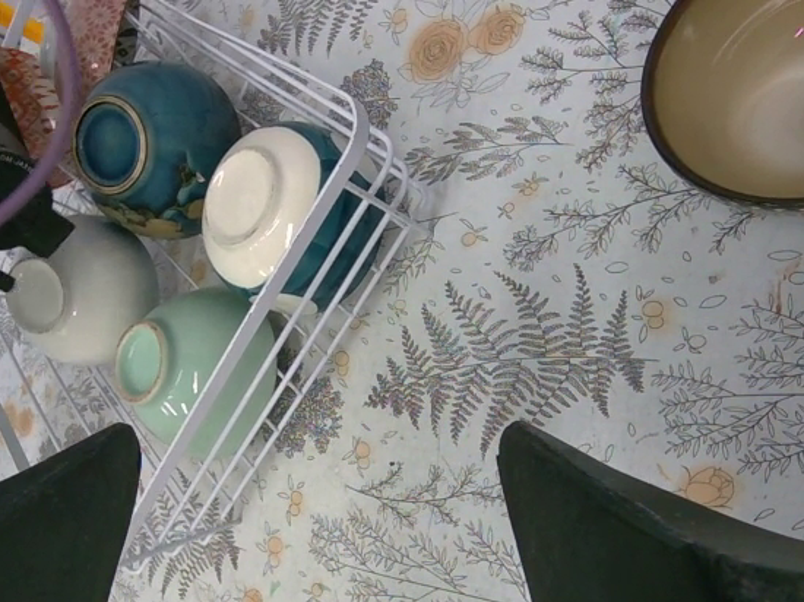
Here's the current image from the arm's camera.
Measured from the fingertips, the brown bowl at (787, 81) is 263 millimeters away.
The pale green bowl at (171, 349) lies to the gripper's left.
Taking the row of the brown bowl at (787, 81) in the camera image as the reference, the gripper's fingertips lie below it.
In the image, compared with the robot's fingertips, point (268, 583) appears lower.
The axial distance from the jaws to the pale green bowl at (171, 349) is 164 millimeters.
